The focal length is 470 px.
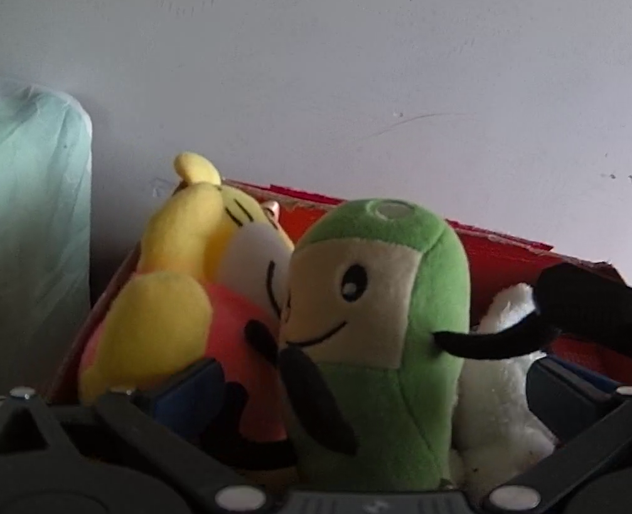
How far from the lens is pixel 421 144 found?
0.388 m

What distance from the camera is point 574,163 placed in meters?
0.370

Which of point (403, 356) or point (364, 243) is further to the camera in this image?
point (364, 243)

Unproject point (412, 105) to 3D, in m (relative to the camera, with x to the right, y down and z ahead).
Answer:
(0.078, -0.127, 0.370)

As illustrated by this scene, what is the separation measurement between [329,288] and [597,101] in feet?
1.070

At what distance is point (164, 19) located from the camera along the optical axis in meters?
0.355

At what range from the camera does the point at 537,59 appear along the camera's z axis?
328 millimetres

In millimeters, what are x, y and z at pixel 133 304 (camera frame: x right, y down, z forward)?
(-55, 14, 133)

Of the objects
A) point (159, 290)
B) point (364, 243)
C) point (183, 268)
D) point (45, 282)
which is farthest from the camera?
point (45, 282)

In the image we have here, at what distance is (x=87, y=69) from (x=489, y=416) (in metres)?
0.437

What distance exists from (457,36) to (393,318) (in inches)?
11.11

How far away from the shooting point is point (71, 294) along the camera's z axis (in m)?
0.402

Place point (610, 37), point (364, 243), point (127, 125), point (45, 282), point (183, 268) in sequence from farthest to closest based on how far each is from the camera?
point (127, 125), point (45, 282), point (610, 37), point (183, 268), point (364, 243)

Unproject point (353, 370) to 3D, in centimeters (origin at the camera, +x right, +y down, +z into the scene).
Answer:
(1.1, 3.5, 14.3)

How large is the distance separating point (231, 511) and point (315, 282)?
110 millimetres

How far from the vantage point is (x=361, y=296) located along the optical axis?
155 millimetres

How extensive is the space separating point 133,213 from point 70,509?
17.55 inches

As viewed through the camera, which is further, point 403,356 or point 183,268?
point 183,268

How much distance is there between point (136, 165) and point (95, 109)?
0.235 feet

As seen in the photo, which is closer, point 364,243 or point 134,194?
point 364,243

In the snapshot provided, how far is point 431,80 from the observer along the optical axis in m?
0.356

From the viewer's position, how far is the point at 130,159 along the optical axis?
1.419 feet

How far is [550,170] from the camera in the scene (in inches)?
14.91
